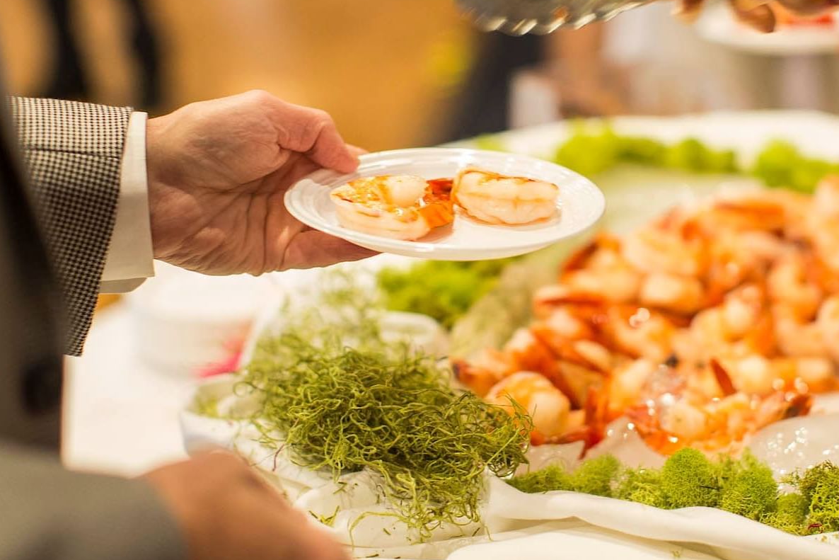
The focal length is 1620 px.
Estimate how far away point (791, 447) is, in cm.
93.7
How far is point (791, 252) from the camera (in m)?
1.168
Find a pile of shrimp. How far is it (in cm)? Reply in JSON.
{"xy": [758, 317], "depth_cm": 108.7}
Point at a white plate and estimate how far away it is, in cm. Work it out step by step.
Pixel: (464, 228)
Endpoints: (287, 199), (601, 208)
Size in the image = √((601 - 287)² + (208 - 199)²) = 314 px
Actual size ≈ 17.5 cm
Distance from the camera = focal length × actual size / size in the image = 1620 × 17.5 / 314 = 90.3 cm
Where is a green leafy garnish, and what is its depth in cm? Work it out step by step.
Pixel: (378, 411)
Endpoints: (262, 339), (506, 474)
Size in the image = √((506 - 262)² + (474 - 339)²) = 279 px
Actual size ≈ 15.9 cm
Distance from the camera = focal length × actual size / size in the image = 1620 × 15.9 / 279 = 92.3 cm
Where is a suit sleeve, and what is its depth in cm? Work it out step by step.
Pixel: (75, 192)
Endpoints: (68, 102), (82, 348)
Size in the image = √((82 - 68)² + (348 - 102)²) = 246 px
Actual size ≈ 13.3 cm
Distance from the camera = focal length × actual size / size in the image = 1620 × 13.3 / 246 = 87.6 cm
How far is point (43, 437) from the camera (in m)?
0.687
